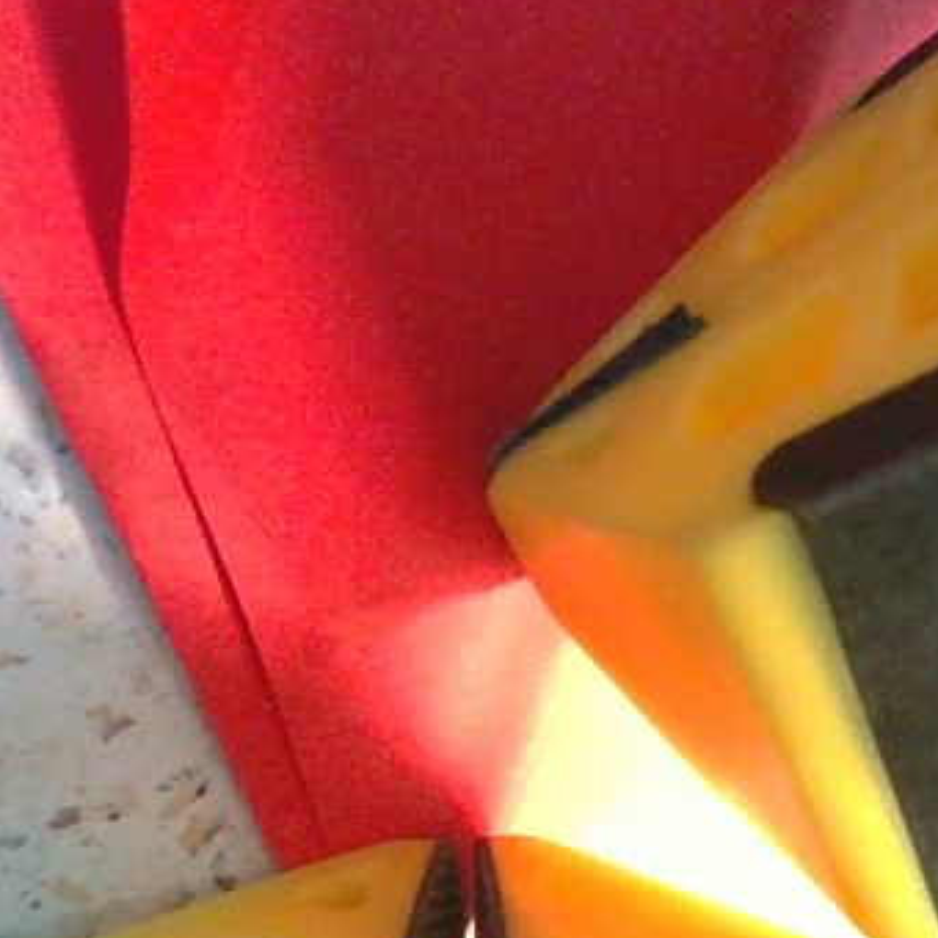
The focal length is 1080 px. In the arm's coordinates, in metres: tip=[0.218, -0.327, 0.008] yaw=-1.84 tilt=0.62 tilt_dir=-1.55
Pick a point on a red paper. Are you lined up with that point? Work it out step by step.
Red paper: at (442, 92)
Spot straight below the gripper: (453, 887)
Error right in the image ≈ -0.001 m
Error up in the image ≈ 0.064 m
Image right, in the arm's axes = (cos(yaw), sin(yaw)) = (cos(-1.84), sin(-1.84)) = (-0.266, -0.964)
Image up, in the arm's axes = (-sin(yaw), cos(yaw)) = (0.964, -0.266)
Move = error right × image right + error up × image up = -0.001 × (-0.266, -0.964) + 0.064 × (0.964, -0.266) = (0.062, -0.016) m
Goal = tip + move = (0.218, -0.327) + (0.062, -0.016) = (0.280, -0.343) m
Length of the move = √(0.062² + (-0.016)²) = 0.064 m
Lined up (within 0.02 m)? 0.064 ≥ 0.02, so no
